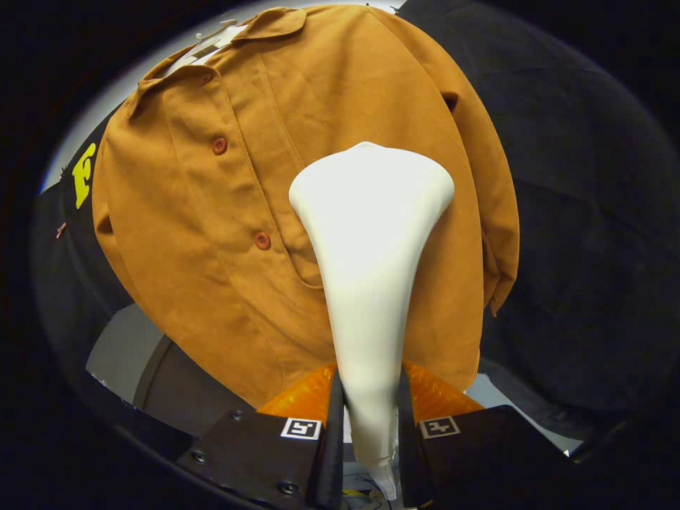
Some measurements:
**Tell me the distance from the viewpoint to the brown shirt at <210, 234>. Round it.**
18 cm

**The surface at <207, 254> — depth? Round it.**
19 cm

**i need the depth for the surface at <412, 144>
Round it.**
15 cm

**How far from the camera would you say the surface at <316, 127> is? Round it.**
15 cm

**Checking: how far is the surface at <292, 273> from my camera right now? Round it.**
19 cm

